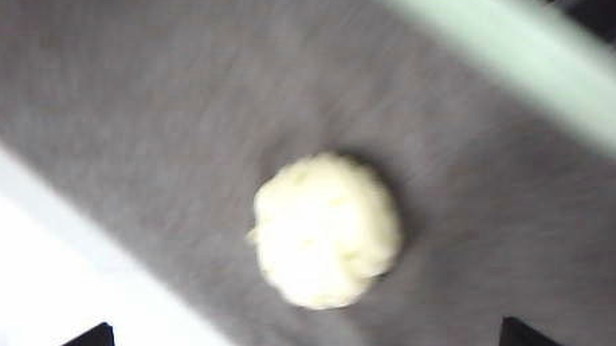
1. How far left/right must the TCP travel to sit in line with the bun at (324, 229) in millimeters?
right by 5 millimeters
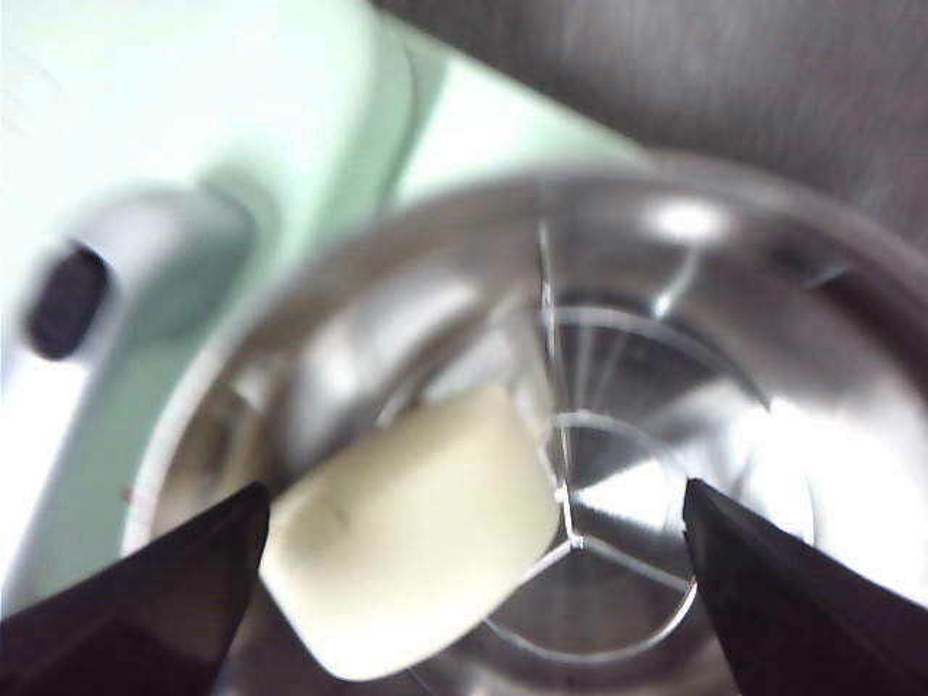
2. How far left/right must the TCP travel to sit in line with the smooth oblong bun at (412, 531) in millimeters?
left by 12 millimeters
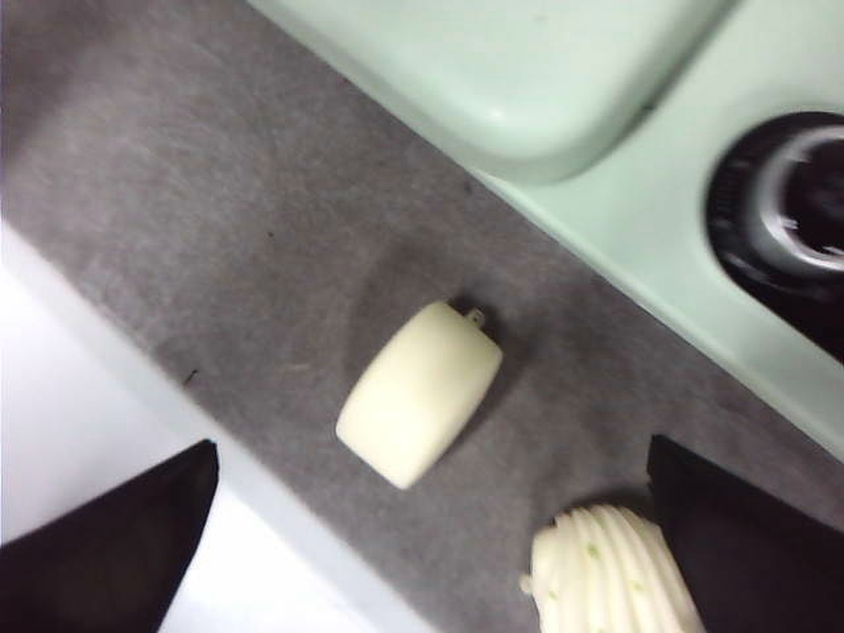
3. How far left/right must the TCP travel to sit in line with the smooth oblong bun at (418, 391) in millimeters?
left by 5 millimeters
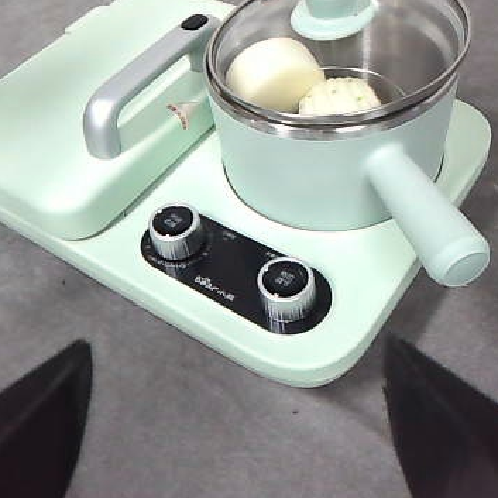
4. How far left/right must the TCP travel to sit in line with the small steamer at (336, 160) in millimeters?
right by 57 millimeters
